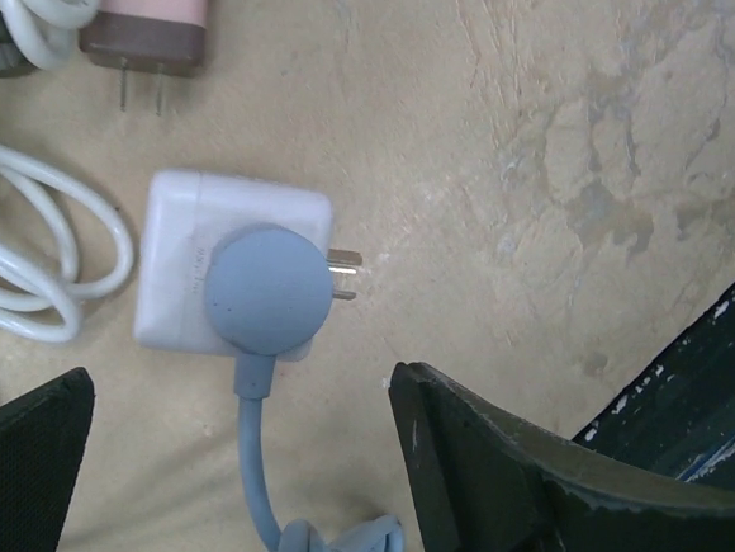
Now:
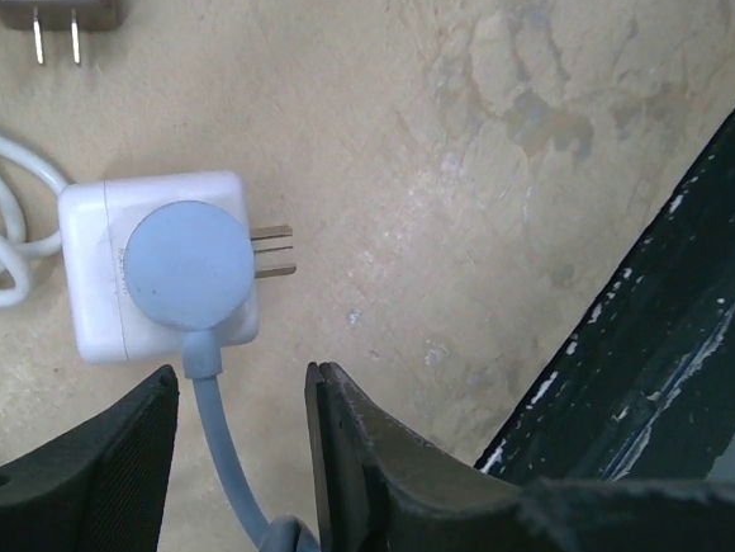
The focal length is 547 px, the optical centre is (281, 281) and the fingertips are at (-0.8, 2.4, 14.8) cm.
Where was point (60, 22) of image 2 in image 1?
[145, 66]
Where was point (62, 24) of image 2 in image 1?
[147, 68]
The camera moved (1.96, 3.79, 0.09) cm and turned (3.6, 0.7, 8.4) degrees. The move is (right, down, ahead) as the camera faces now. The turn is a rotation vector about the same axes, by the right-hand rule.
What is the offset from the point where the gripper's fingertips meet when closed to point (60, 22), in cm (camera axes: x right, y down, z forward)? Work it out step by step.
In image 1: (145, 66)
Lens distortion: small
Corrected for the turn = (145, 66) rotated by (-3.6, -0.7, -8.4) degrees = (114, 126)
Parallax in y = 126 - 22 = 104 px
Pixels from centre = 126 - 281 = -155 px
Depth = (focal length * move down - pixels from centre * move ahead) / parallax = (547 * 3.79 - (-155) * 0.09) / 104 = (2073.13 - (-13.95)) / 104 = 2087.08 / 104 = 20.1 cm
Right of the camera ≈ -8.2 cm
Down from the camera ≈ -9.6 cm
From the fingertips = (right, down, depth) - fingertips = (-8.2, -9.6, 20.1) - (-0.8, 2.4, 14.8) = (-7.4, -12.0, 5.3) cm
If I closed now, would that point be between the fingertips? no
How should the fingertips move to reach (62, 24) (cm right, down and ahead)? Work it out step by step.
In image 1: (147, 68)
Lens distortion: small
Corrected for the turn = (147, 68) rotated by (-3.6, -0.7, -8.4) degrees = (116, 128)
Parallax in y = 128 - 24 = 104 px
Pixels from centre = 128 - 281 = -153 px
Depth = (focal length * move down - pixels from centre * move ahead) / parallax = (547 * 3.79 - (-153) * 0.09) / 104 = (2073.13 - (-13.77)) / 104 = 2086.9 / 104 = 20.1 cm
Right of the camera = (x - centre x) * depth / focal length = (62 - 281) * 20.1 / 547 = -8.0 cm
Down from the camera = (y - centre y) * depth / focal length = (24 - 281) * 20.1 / 547 = -9.4 cm
From the fingertips = (right, down, depth) - fingertips = (-8.0, -9.4, 20.1) - (-0.8, 2.4, 14.8) = (-7.2, -11.8, 5.3) cm
If I closed now, would that point be between the fingertips? no
